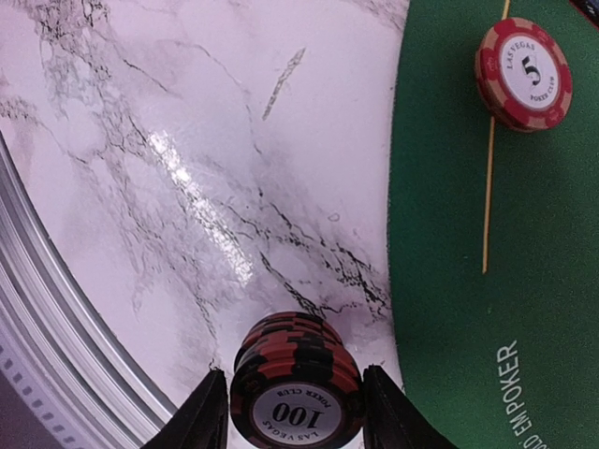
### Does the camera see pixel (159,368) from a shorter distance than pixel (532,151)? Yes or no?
No

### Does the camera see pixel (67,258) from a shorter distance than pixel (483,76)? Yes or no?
No

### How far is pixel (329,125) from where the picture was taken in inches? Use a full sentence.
In camera coordinates, pixel (329,125) has a depth of 4.1 in.

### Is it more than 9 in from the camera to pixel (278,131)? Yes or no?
No

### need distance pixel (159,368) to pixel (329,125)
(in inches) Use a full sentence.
Going straight from pixel (159,368) to pixel (329,125) covers 4.8 in.

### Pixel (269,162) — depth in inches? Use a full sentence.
From where the picture was taken, pixel (269,162) is about 4.2 in away.

